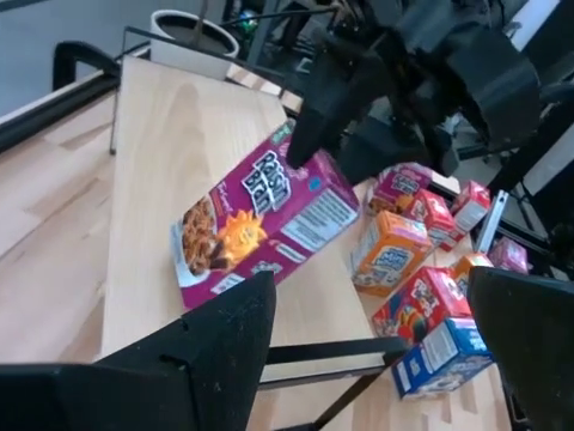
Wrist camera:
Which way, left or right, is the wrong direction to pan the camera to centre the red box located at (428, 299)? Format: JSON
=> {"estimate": "left"}
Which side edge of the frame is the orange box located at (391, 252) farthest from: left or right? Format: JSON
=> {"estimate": "left"}
